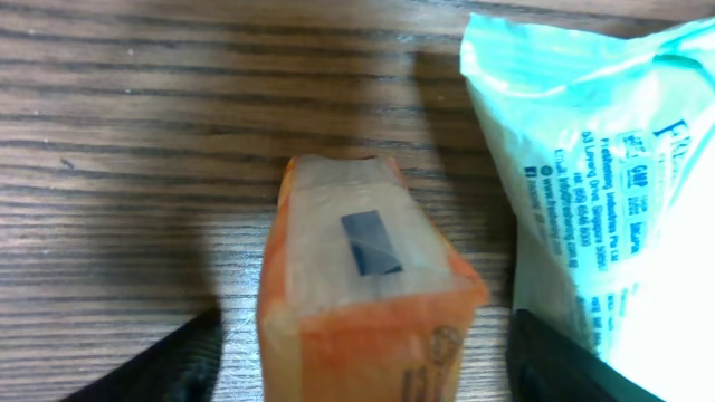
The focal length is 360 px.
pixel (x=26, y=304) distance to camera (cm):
8.7
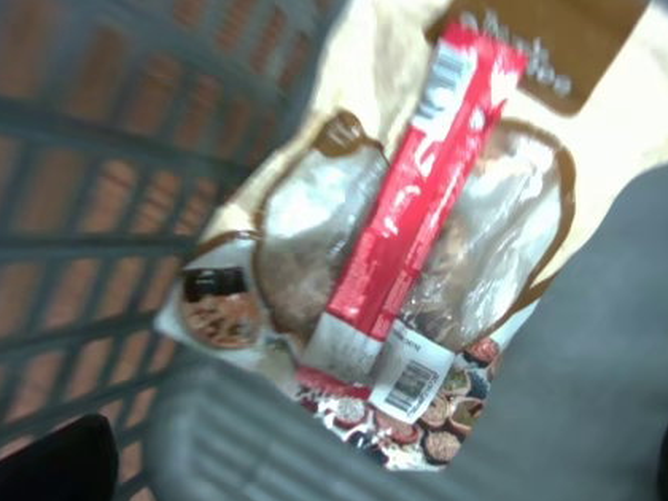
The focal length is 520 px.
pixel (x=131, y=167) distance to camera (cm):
18.0
